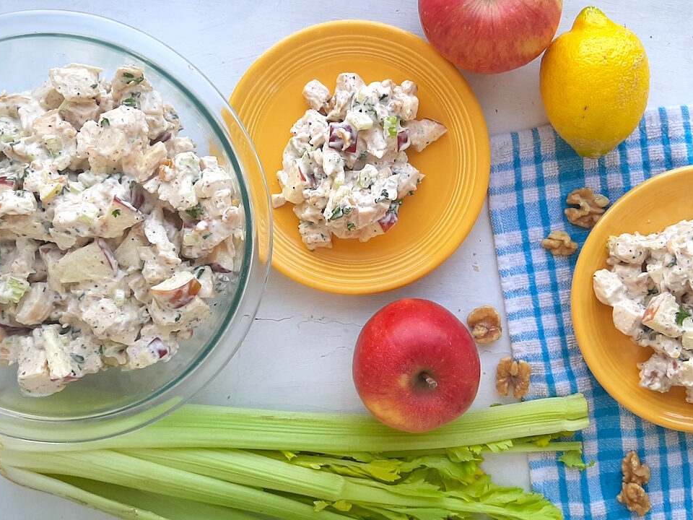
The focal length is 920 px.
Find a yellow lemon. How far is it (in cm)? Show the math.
Location: (594, 84)
Opposite edges: (592, 156), (598, 9)
Size in the image = sqrt((598 - 592)**2 + (156 - 9)**2) = 147 px
True size ~ 7.9 cm
Distance from the camera = focal length * true size / size in the image = 920 * 7.9 / 147 = 49.4 cm
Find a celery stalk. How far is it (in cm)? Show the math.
Location: (343, 429)
Opposite edges: (14, 442), (585, 420)
Size in the image = sqrt((585 - 14)**2 + (442 - 420)**2) = 571 px
True size ~ 33.3 cm
Distance from the camera = focal length * true size / size in the image = 920 * 33.3 / 571 = 53.7 cm
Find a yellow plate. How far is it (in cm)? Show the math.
Location: (437, 162)
Opposite edges: (316, 25), (422, 274)
Size in the image = sqrt((422 - 316)**2 + (274 - 25)**2) = 271 px
True size ~ 15.6 cm
Distance from the camera = focal length * true size / size in the image = 920 * 15.6 / 271 = 53.0 cm
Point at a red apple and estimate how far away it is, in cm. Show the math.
Location: (416, 365)
Opposite edges: (395, 301), (435, 427)
Size in the image = sqrt((435 - 395)**2 + (427 - 301)**2) = 132 px
True size ~ 7.3 cm
Distance from the camera = focal length * true size / size in the image = 920 * 7.3 / 132 = 50.9 cm
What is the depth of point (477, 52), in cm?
50.0
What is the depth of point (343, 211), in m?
0.504
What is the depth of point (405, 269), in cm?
53.5
